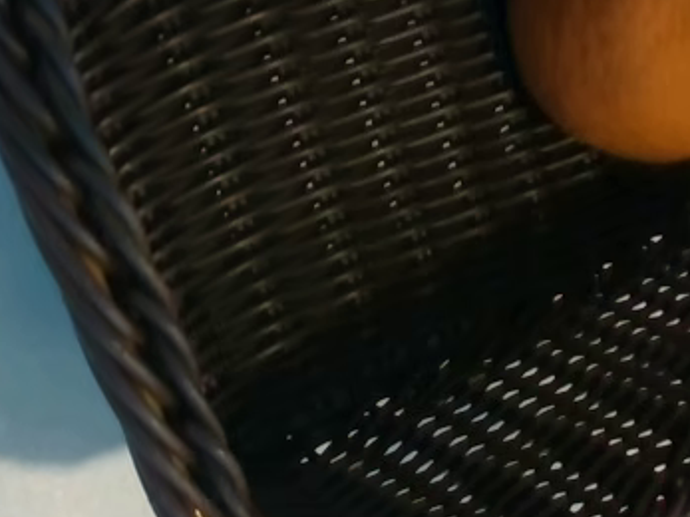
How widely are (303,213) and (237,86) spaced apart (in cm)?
3.9

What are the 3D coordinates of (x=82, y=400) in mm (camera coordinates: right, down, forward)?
(-68, 37, 267)

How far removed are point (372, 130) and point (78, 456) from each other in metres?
0.117

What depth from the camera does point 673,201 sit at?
0.352 m

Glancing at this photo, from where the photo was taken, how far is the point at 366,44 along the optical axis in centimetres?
27.5

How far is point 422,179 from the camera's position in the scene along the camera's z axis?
0.295 meters

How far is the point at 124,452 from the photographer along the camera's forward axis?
10.91 inches

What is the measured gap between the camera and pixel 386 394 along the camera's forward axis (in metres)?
0.300

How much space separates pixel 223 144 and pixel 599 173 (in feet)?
0.443

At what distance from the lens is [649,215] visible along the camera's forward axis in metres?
0.347

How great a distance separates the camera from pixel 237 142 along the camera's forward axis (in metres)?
0.259

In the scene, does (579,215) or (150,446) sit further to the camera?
(579,215)

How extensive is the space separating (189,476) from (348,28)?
0.446ft

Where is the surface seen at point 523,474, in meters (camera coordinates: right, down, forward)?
(0.045, 0.054, 0.261)

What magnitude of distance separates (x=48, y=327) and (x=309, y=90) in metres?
0.090

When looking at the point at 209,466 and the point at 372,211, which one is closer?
the point at 209,466

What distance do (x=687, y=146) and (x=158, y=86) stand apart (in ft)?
0.480

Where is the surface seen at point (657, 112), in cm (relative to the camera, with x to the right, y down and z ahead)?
(8.3, -3.9, 27.4)

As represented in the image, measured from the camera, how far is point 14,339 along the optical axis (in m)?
0.253

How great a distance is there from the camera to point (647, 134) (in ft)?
0.925

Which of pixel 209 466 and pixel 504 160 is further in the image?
pixel 504 160
